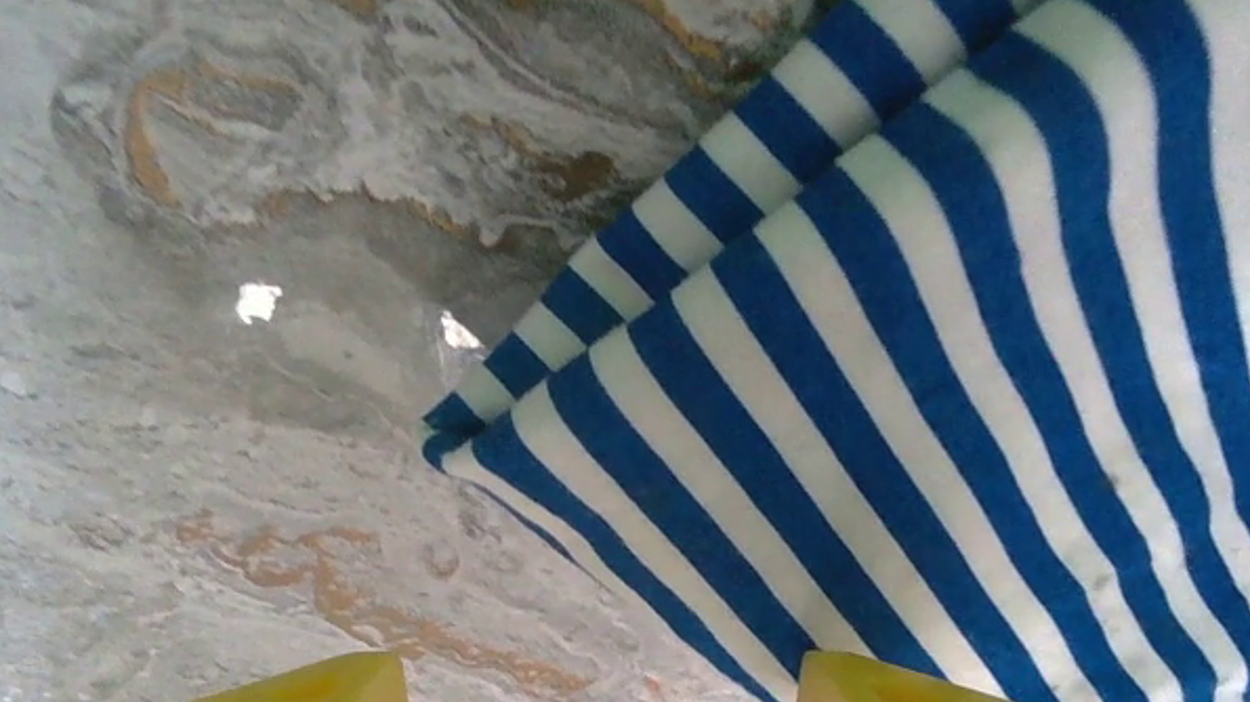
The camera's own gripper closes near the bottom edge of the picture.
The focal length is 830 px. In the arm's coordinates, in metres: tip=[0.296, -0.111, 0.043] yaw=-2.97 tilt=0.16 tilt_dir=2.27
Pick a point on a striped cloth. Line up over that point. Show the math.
Striped cloth: at (889, 387)
Spot straight below the gripper: (584, 514)
Gap right in the image ≈ 0.032 m
Gap up in the image ≈ 0.032 m
Image right, in the arm's axes = (cos(yaw), sin(yaw)) = (cos(-2.97), sin(-2.97)) = (-0.985, -0.171)
Image up, in the arm's axes = (-sin(yaw), cos(yaw)) = (0.171, -0.985)
Move = gap right × image right + gap up × image up = 0.032 × (-0.985, -0.171) + 0.032 × (0.171, -0.985) = (-0.026, -0.037) m
New position = tip + move = (0.296, -0.111) + (-0.026, -0.037) = (0.270, -0.148) m
Length of the move = √((-0.026)² + (-0.037)²) = 0.045 m
Lined up already (within 0.02 m)? 0.045 ≥ 0.02, so no
